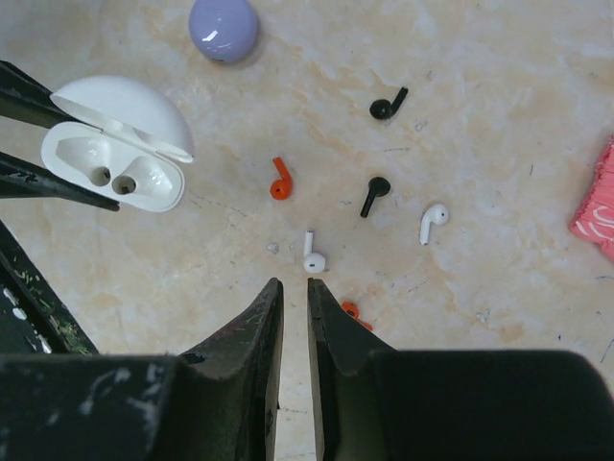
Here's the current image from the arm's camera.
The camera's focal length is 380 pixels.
> I'd like the distance from the camera to point (328, 85). [centimetres]
28.5 cm
> Depth reading at point (19, 315)? [centimetres]
29.9 cm
> distance camera point (460, 385)
[centimetres]
3.2 cm
> Guess how far point (44, 345) is from the lens. [centimetres]
30.0 cm
> i need the depth for point (330, 62)
[centimetres]
28.4 cm
> More than 70 cm between the camera and point (536, 219)? Yes or no?
no
